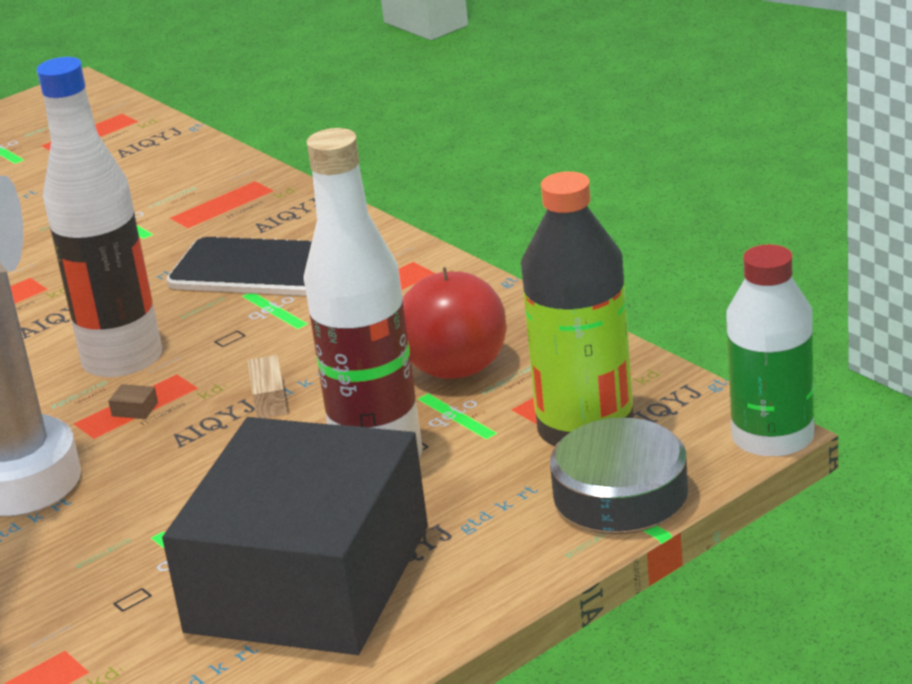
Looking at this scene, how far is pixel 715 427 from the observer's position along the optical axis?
135.0 cm

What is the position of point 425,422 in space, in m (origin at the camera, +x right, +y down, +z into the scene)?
(-0.021, 0.054, 1.391)

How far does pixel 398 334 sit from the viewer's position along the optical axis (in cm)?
130.0

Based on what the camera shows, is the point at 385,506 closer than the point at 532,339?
Yes

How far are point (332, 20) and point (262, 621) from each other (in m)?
3.003

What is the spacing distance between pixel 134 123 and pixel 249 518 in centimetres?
76.5

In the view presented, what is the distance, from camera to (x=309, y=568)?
1160mm

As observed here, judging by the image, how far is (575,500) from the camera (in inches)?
49.42

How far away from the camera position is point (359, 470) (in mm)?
1219

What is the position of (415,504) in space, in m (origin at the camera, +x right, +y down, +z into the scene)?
(-0.025, 0.100, 1.260)

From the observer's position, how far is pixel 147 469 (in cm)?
137.5

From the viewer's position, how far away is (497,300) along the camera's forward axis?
1415mm

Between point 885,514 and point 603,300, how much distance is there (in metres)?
1.308

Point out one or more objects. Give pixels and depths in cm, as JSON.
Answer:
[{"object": "can", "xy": [619, 475], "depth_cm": 125.2}, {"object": "block", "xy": [267, 387], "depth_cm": 141.1}]

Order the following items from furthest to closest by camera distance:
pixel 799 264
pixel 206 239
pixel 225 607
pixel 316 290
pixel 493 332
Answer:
1. pixel 799 264
2. pixel 206 239
3. pixel 493 332
4. pixel 316 290
5. pixel 225 607

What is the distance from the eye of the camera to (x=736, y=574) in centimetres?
243.1

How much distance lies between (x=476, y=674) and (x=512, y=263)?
1.989 m

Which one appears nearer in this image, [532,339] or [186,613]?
[186,613]
